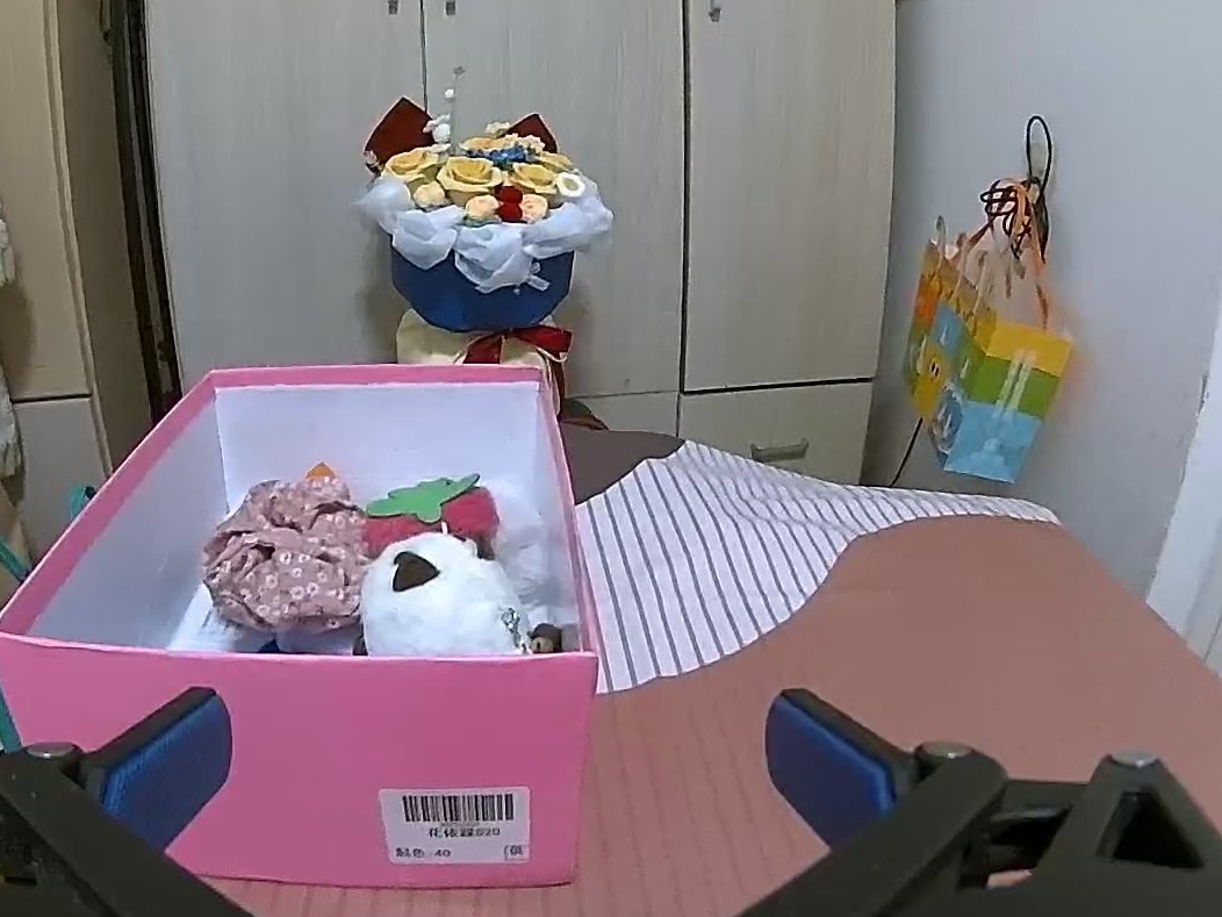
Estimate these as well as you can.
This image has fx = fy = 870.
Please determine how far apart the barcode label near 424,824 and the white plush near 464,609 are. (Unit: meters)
0.095 meters
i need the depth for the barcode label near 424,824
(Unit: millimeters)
278 millimeters
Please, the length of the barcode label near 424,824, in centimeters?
4.9 centimeters
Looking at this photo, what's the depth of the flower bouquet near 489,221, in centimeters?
82.7 centimeters
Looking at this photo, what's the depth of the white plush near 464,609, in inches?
13.6 inches
